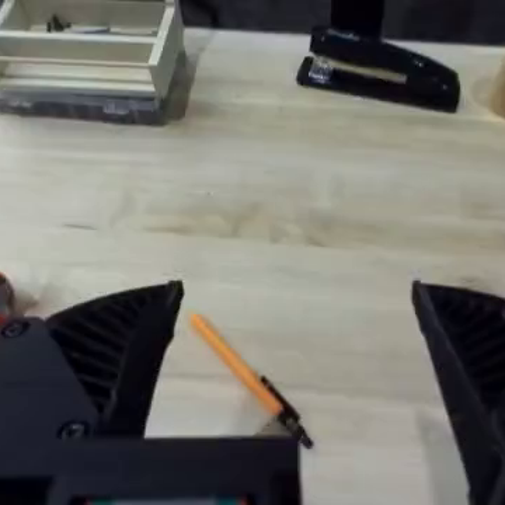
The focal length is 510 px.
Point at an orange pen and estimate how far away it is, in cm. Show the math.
Pixel: (275, 404)
Edge pixels: (193, 315), (312, 443)
Apparent size = √((312 − 193)² + (443 − 315)²) = 175 px
Real size ≈ 14.1 cm
Depth = focal length × real size / apparent size = 510 × 14.1 / 175 = 41.1 cm
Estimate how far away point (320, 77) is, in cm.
58.6
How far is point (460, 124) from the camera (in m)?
0.563
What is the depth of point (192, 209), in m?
0.498
